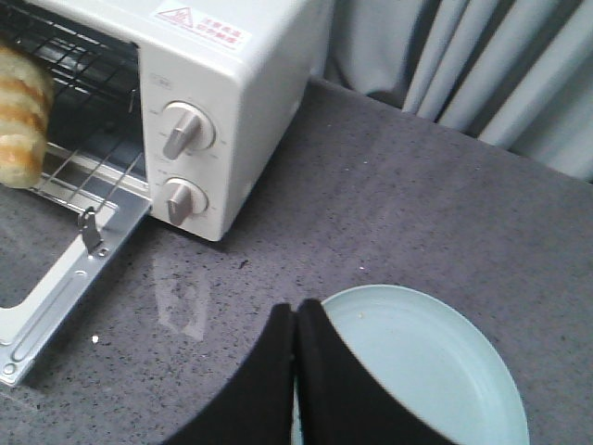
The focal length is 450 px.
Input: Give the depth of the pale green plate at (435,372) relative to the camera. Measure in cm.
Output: 38.9
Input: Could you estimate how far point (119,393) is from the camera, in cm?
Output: 33.4
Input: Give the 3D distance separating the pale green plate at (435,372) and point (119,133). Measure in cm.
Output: 35.2
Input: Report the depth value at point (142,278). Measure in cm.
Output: 38.9
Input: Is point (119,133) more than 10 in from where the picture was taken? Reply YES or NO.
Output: YES.
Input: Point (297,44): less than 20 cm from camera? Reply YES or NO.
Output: NO.
